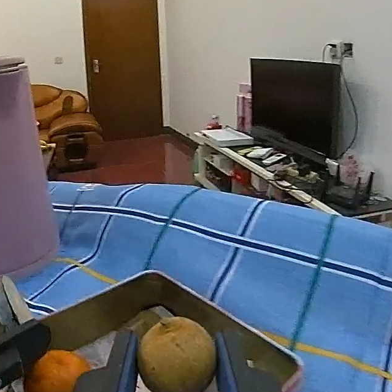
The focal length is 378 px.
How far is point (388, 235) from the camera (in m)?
0.299
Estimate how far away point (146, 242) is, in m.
0.381
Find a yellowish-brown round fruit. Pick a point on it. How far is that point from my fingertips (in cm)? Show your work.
Where the fingertips would meet: pixel (176, 348), depth: about 12.9 cm
Yellowish-brown round fruit: pixel (176, 366), depth: about 10.4 cm
Ahead = object depth - fingertip depth = 10.4 - 12.9 = -2.5 cm
Right of the fingertips: about 0.0 cm
Down from the fingertips: about -0.1 cm
Straight-line distance = sqrt(ahead^2 + right^2 + down^2) = sqrt((-2.5)^2 + 0.0^2 + (-0.1)^2) = 2.5 cm
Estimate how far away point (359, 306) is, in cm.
28.0
